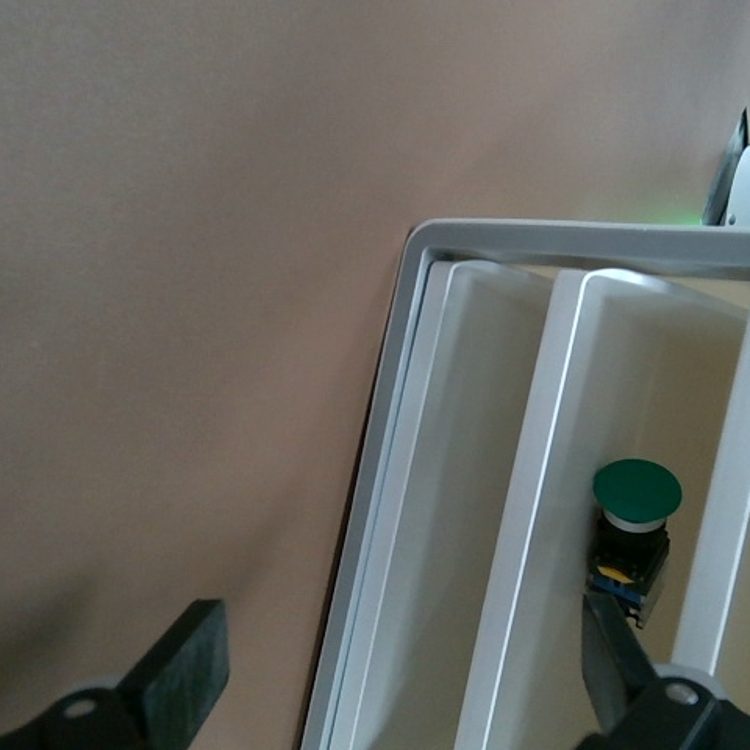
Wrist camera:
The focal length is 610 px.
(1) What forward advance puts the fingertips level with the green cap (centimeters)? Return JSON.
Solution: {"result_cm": 10.5}
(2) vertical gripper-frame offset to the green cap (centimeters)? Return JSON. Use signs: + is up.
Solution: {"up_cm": 0.5}
